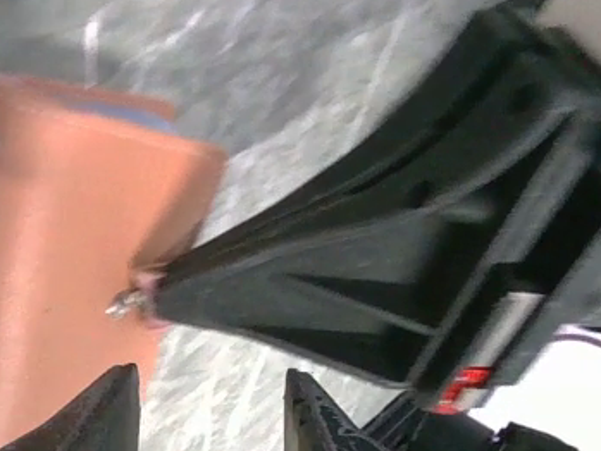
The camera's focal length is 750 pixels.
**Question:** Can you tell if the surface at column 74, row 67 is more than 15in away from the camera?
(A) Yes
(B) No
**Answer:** B

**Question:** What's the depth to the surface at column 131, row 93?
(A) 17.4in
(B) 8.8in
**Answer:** B

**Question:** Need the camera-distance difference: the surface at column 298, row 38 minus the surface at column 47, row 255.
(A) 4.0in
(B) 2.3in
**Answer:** A

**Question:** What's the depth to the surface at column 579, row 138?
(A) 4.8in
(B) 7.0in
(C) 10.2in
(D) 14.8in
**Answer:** B

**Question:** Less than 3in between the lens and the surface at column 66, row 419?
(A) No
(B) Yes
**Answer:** A

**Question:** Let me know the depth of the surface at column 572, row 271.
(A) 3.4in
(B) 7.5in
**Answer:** B

